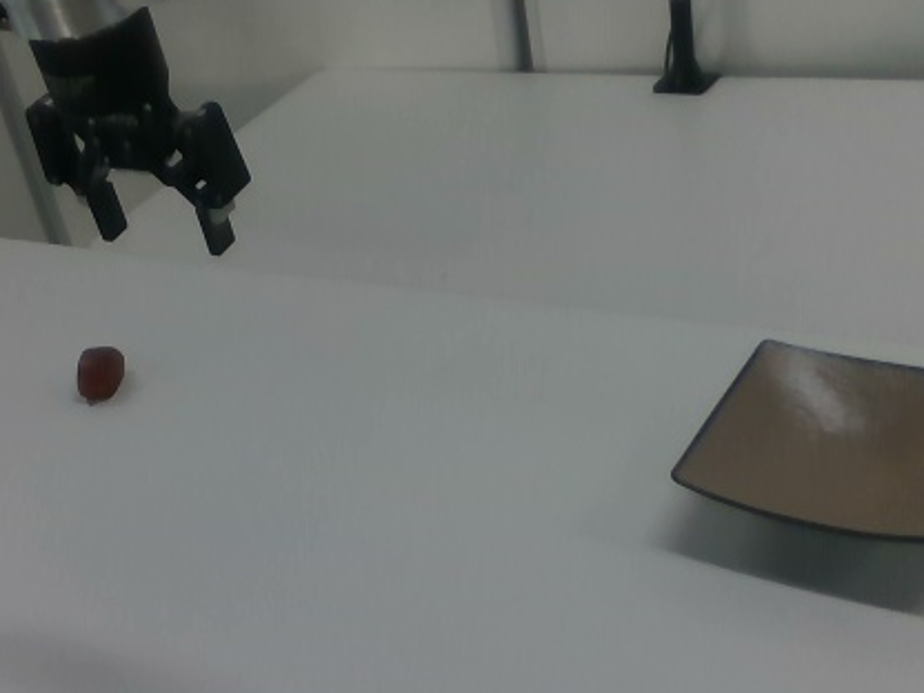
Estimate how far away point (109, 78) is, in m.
0.81
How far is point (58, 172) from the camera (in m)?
0.91
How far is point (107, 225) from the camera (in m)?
0.93
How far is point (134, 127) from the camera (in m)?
0.85
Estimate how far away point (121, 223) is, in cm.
93.9
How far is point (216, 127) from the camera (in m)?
0.84
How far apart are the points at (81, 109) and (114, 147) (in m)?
0.05
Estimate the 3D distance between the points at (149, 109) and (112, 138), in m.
0.04
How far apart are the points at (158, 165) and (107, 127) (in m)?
0.04
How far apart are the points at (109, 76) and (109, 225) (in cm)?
14.8
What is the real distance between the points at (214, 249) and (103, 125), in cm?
10.6
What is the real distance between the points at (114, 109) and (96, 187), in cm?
10.7
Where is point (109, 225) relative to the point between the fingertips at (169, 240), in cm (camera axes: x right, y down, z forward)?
-4.3, -1.2, 1.0
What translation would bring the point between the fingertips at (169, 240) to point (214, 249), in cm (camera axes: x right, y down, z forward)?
3.5, 0.9, -3.3
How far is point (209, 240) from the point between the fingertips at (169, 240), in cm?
4.9
